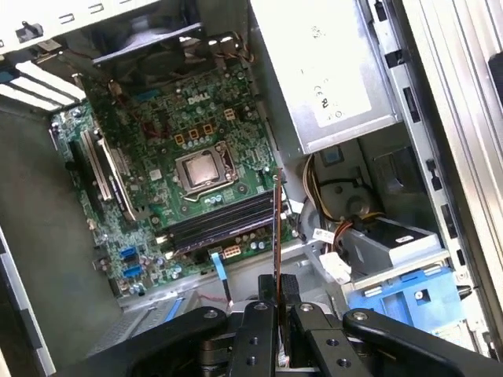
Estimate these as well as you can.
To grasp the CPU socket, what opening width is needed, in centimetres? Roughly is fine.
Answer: 5
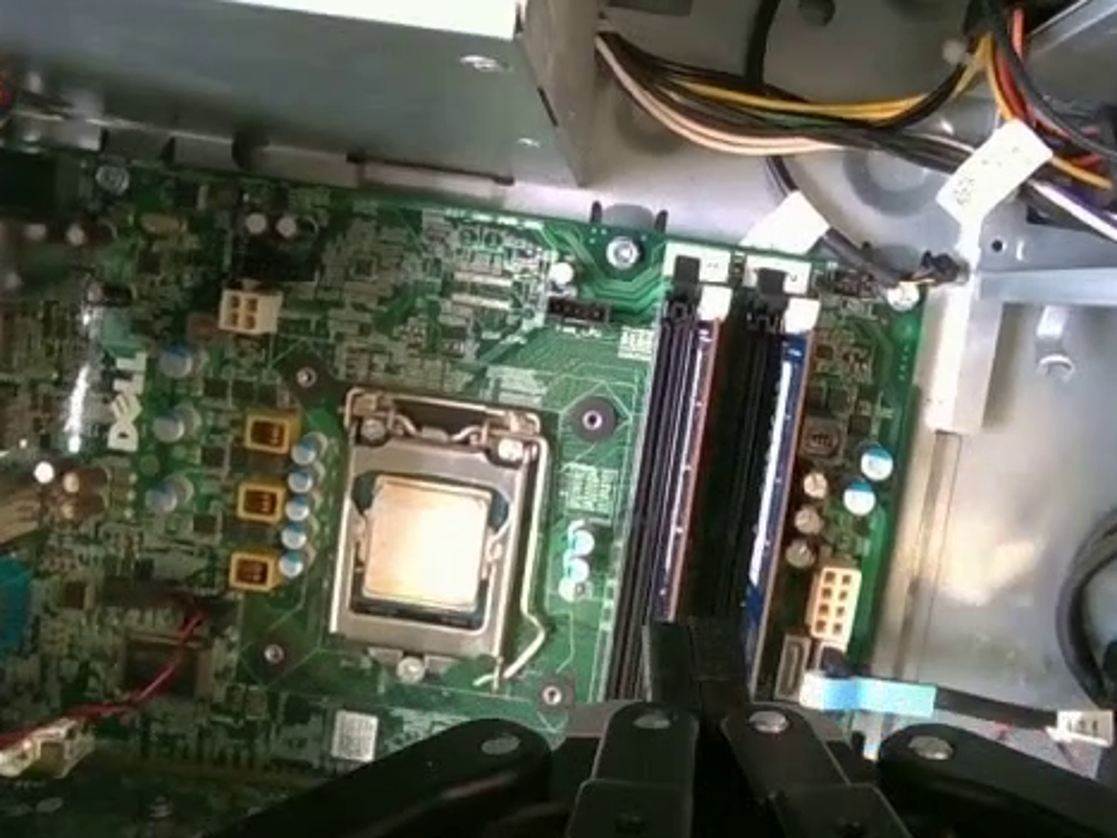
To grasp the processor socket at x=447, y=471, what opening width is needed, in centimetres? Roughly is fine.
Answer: 5
